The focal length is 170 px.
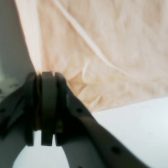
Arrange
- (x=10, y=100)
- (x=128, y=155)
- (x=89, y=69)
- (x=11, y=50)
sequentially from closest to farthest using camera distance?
1. (x=128, y=155)
2. (x=10, y=100)
3. (x=11, y=50)
4. (x=89, y=69)

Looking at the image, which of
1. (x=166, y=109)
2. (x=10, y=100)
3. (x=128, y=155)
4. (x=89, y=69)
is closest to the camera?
(x=128, y=155)

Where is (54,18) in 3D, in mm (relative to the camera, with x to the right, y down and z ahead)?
(-21, -45, 118)

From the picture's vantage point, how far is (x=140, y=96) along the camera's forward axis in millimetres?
151

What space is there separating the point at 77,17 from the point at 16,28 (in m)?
0.04

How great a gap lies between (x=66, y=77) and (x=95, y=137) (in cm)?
6.0

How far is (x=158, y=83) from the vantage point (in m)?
0.16

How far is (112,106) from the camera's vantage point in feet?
0.46

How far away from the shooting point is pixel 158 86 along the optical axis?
0.16 meters

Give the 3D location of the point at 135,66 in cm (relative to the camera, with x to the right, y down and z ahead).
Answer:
(3.8, -1.3, 14.9)

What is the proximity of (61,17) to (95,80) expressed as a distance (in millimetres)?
51

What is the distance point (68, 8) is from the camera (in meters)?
0.12

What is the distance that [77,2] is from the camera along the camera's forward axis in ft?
0.41

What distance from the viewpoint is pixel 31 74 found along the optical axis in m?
0.11

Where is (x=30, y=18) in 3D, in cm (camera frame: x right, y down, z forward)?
(-3.5, -4.3, 11.1)

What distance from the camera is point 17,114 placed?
0.258 feet

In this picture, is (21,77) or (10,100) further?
(21,77)

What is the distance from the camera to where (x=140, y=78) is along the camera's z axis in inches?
5.96

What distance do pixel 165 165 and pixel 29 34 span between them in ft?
0.50

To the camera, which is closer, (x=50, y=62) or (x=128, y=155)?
(x=128, y=155)

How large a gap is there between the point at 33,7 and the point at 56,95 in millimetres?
62

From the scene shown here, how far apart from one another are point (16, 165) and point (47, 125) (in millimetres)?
41

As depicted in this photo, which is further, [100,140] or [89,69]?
[89,69]
